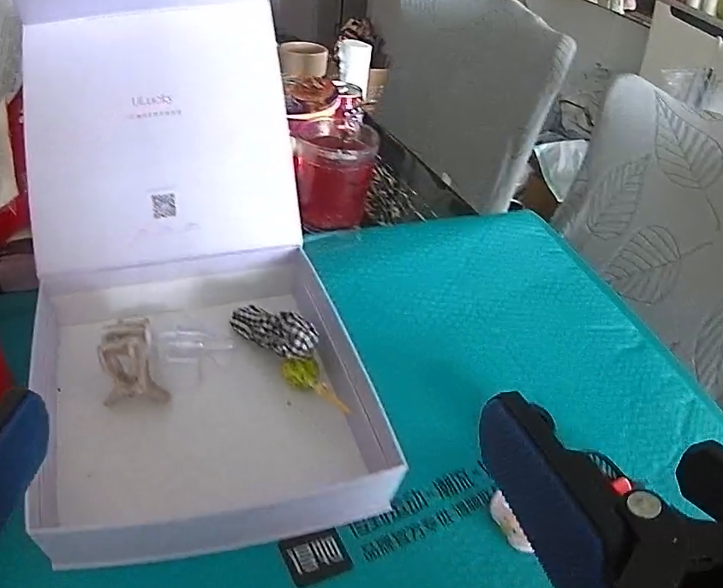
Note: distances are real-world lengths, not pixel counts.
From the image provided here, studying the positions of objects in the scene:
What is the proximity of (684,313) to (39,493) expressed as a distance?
0.676m

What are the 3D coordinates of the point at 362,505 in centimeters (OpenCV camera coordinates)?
(0.5, 13.2, 31.1)

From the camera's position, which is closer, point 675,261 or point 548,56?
point 675,261

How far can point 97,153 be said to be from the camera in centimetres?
36.6

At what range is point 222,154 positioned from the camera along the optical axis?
1.327ft

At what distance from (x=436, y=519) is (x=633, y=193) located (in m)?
0.499

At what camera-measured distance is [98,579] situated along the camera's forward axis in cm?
25.7

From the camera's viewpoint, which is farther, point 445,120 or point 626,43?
point 626,43

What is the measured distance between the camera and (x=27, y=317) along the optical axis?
398 mm

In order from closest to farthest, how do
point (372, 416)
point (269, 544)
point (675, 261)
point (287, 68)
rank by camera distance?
1. point (269, 544)
2. point (372, 416)
3. point (675, 261)
4. point (287, 68)

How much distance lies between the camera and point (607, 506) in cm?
7.6

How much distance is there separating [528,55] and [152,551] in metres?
0.857

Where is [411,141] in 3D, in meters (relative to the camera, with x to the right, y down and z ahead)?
(0.105, -0.296, 1.003)

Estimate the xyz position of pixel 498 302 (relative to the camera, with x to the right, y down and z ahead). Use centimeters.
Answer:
(13.2, 1.0, 49.7)

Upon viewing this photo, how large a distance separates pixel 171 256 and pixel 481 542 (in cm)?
31.6

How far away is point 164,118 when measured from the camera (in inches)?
15.13

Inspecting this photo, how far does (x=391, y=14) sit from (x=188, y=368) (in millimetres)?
2257

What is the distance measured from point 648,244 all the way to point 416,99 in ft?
1.870

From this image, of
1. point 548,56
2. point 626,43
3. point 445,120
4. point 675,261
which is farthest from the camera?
point 626,43

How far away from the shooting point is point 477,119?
2.899 feet

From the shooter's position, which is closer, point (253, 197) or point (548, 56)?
point (253, 197)

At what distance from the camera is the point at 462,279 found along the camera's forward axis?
0.512 meters

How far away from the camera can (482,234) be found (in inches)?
22.01
